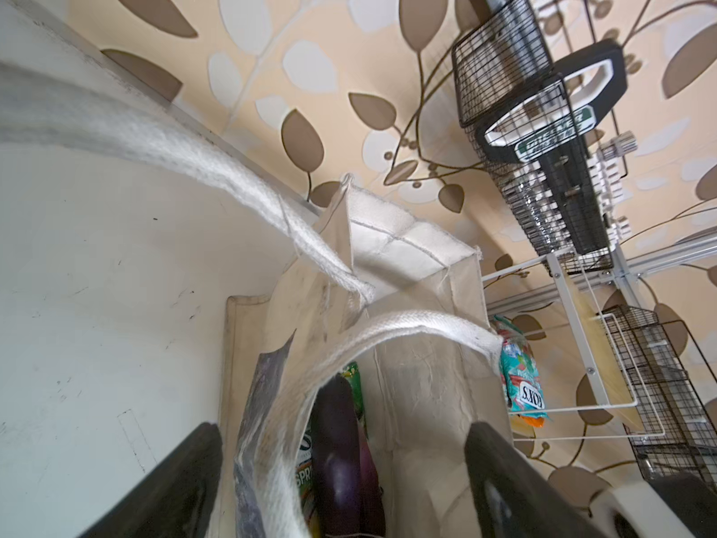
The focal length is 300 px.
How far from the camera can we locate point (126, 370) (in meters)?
0.301

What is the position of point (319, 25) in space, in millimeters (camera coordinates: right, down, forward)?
(-52, -298, 392)

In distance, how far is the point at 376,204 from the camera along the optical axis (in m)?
0.215

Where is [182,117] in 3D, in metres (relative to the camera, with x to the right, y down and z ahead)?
(-0.282, -0.225, 0.466)

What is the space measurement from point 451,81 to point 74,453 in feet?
1.947

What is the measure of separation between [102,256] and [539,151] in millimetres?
502

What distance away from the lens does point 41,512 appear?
9.09 inches

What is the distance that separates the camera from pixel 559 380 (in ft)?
2.630

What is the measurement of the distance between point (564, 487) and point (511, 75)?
82.2 cm

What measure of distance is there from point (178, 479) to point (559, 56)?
56.2 cm

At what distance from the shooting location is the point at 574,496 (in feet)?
2.273

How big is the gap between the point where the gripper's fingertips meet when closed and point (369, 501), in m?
0.280

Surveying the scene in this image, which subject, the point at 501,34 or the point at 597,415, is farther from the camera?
the point at 597,415

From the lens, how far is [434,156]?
546mm

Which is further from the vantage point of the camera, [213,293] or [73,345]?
[213,293]

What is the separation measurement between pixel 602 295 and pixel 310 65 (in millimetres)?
854

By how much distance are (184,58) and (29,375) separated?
1.347 ft

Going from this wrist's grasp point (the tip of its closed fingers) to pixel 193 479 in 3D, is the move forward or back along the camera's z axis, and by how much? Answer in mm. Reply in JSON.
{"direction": "back", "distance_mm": 19}

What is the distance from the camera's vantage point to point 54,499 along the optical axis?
238 mm

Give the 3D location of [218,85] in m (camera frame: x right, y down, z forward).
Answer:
(-0.216, -0.263, 0.452)

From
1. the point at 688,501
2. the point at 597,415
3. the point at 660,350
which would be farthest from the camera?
the point at 597,415

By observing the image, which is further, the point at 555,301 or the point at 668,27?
the point at 555,301

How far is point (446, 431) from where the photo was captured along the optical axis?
0.946 feet

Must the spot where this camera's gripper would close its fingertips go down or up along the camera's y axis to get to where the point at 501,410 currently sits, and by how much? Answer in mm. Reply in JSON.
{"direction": "down", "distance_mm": 57}

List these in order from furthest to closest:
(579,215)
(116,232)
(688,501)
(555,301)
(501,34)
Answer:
(555,301) → (579,215) → (501,34) → (116,232) → (688,501)

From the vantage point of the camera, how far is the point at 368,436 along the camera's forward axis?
0.381 meters

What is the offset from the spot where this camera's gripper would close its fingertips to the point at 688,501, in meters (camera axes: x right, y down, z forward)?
(0.154, 0.047, 0.048)
